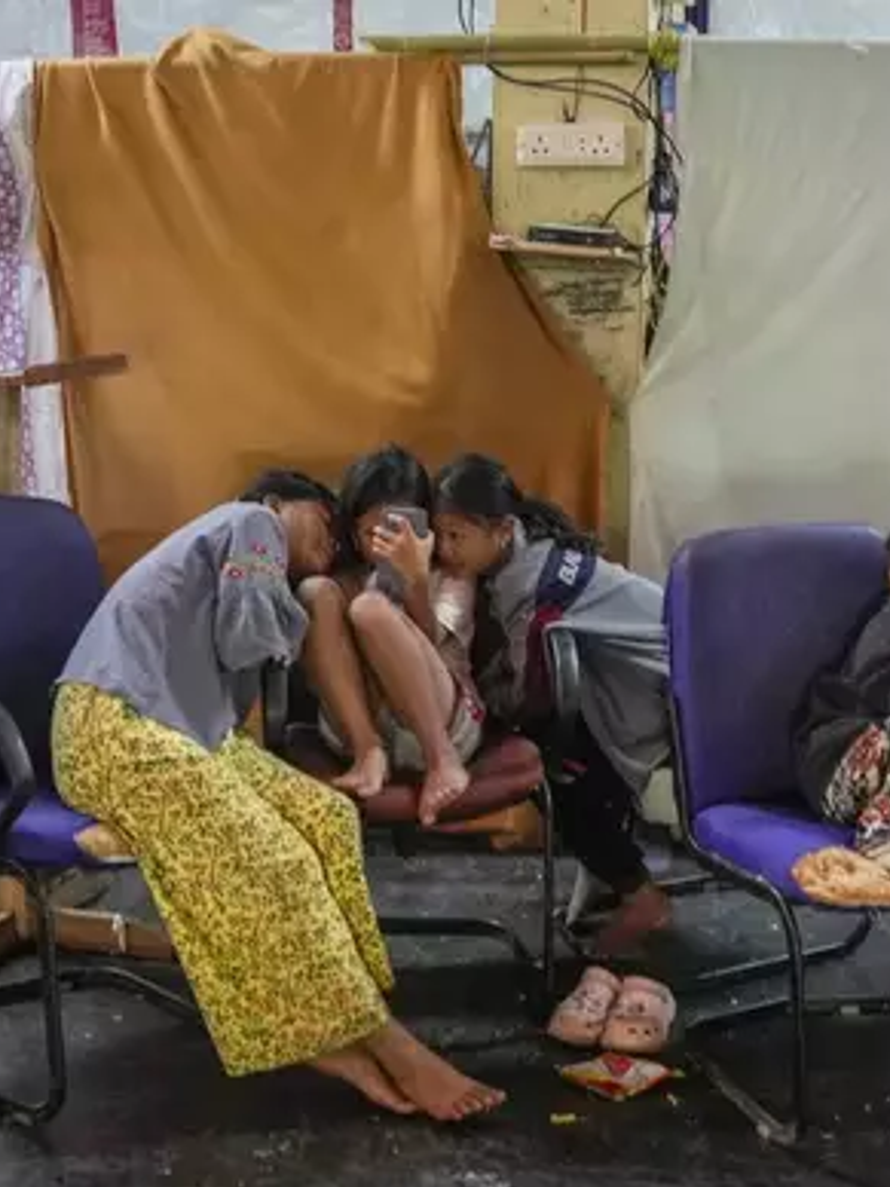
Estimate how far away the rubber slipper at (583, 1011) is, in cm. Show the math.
Edge pixels: (601, 966), (568, 1045)
True size across the view ~ 14.6 cm
Apparent size = sqrt((601 - 568)**2 + (1045 - 966)**2) = 86 px
Focal length ~ 1720 px
Distance from the camera = focal length * true size / apparent size = 1720 * 14.6 / 86 = 292.0 cm
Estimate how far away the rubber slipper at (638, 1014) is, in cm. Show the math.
Edge pixels: (638, 975), (638, 1054)
True size across the view ~ 13.5 cm
Apparent size = 1054 - 975 = 79 px
Distance from the camera = focal length * true size / apparent size = 1720 * 13.5 / 79 = 293.9 cm
